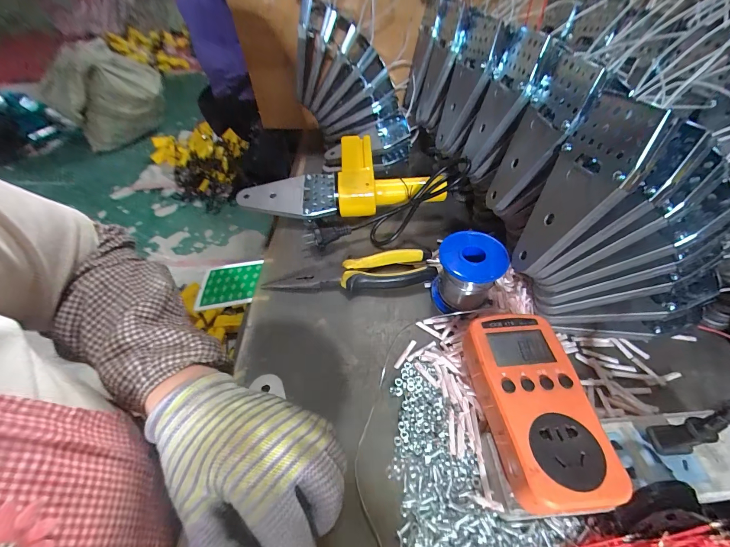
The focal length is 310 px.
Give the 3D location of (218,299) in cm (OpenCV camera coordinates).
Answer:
(-17.3, 3.0, 36.3)

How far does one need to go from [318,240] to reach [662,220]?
0.301m

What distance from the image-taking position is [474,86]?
334 mm

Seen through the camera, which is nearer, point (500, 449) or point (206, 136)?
point (500, 449)

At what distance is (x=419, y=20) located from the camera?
0.410 meters

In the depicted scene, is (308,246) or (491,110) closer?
(491,110)

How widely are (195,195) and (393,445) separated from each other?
7.083 feet

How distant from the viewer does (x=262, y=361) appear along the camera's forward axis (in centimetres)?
28.9

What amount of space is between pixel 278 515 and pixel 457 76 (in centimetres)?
43.5

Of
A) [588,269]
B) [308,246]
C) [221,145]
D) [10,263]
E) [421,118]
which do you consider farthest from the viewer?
[221,145]

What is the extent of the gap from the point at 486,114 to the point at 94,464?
420 millimetres

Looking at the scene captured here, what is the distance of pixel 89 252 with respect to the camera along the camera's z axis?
272 mm

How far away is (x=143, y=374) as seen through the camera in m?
0.216

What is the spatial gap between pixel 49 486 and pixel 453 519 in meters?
0.231

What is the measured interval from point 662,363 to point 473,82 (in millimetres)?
332

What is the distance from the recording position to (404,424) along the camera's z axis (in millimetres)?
254

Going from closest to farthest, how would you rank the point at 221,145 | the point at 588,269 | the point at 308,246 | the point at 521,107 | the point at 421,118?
the point at 588,269 < the point at 521,107 < the point at 308,246 < the point at 421,118 < the point at 221,145

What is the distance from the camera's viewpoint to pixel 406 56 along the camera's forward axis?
45.3 cm

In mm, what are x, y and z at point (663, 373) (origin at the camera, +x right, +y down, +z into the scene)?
(272, 91, 281)

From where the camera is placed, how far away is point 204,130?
2.224 meters

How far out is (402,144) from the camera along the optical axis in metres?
0.455

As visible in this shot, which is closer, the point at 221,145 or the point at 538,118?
the point at 538,118

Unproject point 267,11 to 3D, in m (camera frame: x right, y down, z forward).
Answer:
(-0.139, -0.374, 0.438)
